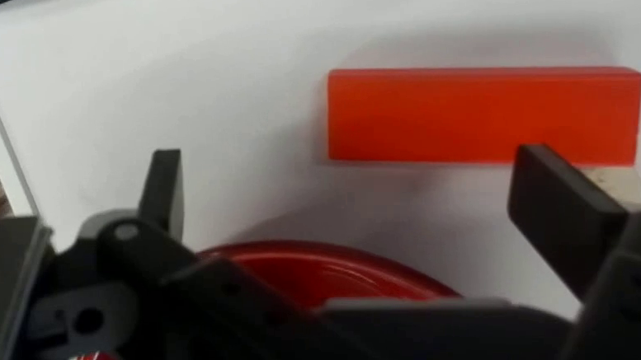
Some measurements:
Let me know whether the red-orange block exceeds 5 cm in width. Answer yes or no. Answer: no
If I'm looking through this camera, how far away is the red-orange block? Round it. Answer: Roughly 19 cm from the viewpoint.
